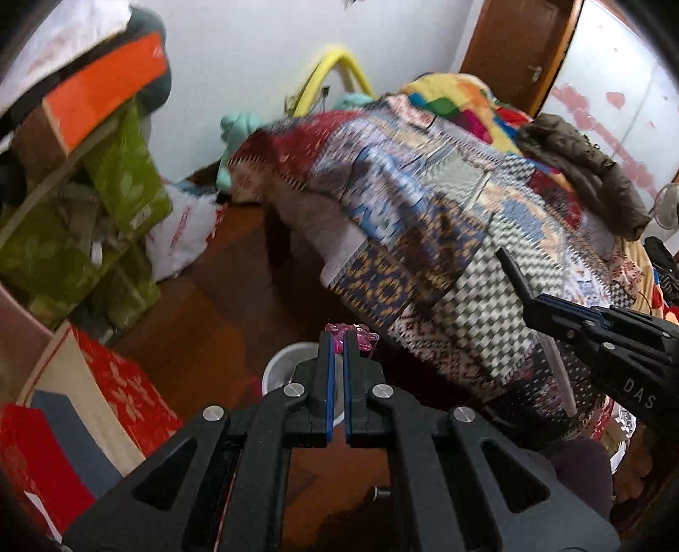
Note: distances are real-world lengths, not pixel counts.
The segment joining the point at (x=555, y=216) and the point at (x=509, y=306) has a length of 347 mm.
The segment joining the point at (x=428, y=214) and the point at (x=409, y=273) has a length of 100 mm.
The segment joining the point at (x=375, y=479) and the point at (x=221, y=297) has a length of 691 mm.
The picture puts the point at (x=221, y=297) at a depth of 742 mm.
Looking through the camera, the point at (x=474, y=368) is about 381 mm away.
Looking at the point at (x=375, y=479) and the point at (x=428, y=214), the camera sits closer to the point at (x=428, y=214).
